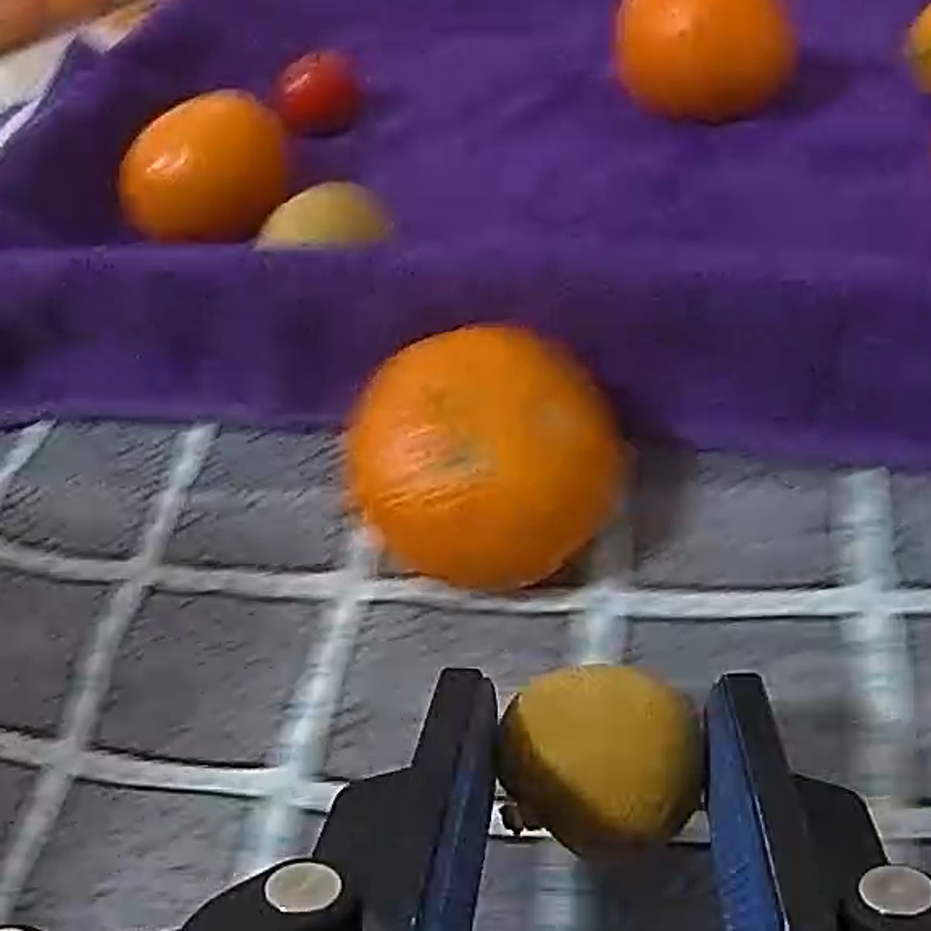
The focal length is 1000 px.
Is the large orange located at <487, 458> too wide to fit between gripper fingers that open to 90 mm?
No
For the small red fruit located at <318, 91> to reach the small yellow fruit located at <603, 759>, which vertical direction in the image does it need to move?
Down
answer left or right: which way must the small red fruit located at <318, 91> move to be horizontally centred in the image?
Right
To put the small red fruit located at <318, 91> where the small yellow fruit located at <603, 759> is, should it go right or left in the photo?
Right
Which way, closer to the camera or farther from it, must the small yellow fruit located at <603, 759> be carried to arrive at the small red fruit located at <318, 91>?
Farther
